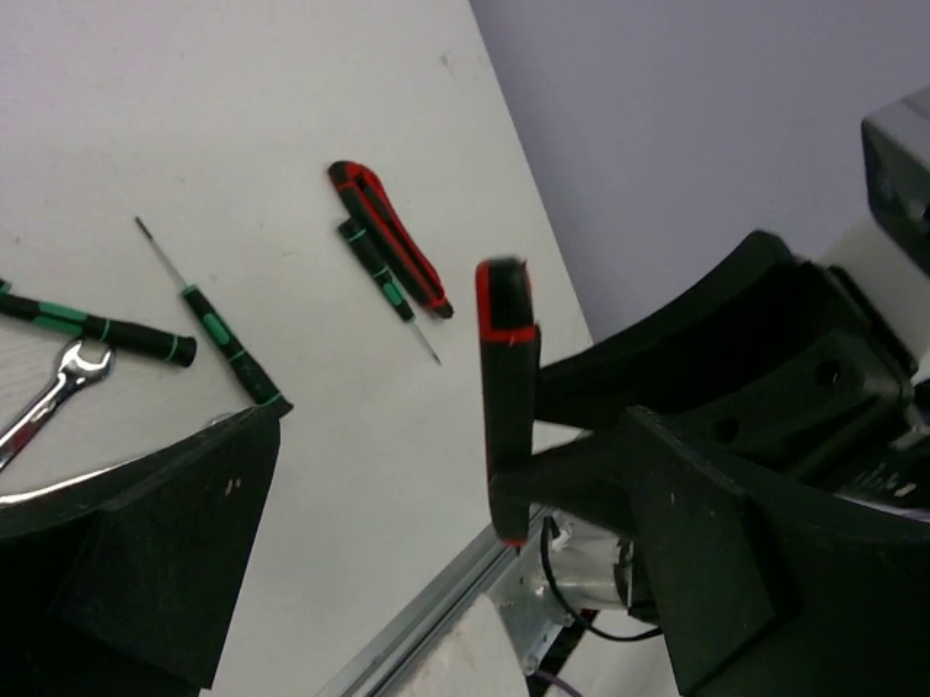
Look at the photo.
> Does the small screwdriver near [381, 272] sit on the left-hand side of the gripper in this picture?
1) Yes
2) No
1) Yes
